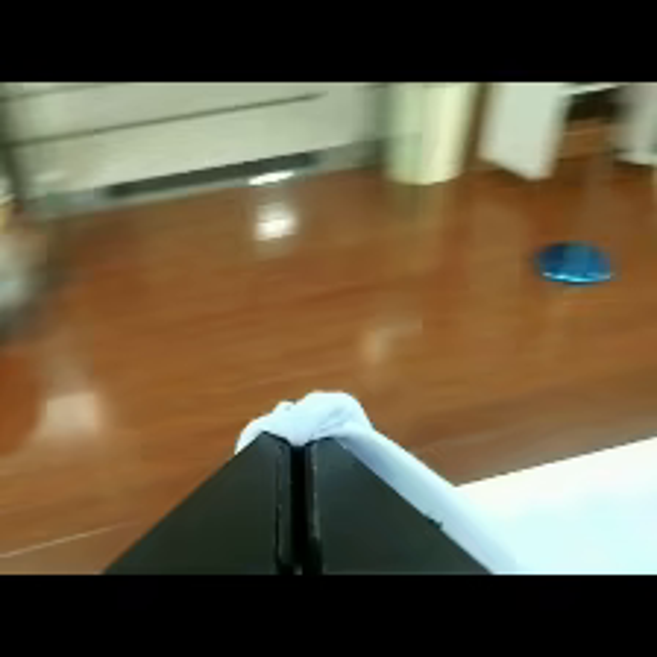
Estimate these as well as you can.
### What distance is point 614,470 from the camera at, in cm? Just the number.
81.8

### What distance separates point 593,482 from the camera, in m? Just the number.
0.809

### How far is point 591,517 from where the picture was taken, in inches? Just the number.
30.5

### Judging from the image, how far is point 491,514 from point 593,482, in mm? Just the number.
133

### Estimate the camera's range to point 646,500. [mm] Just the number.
788

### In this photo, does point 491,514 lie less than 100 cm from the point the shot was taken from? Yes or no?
Yes

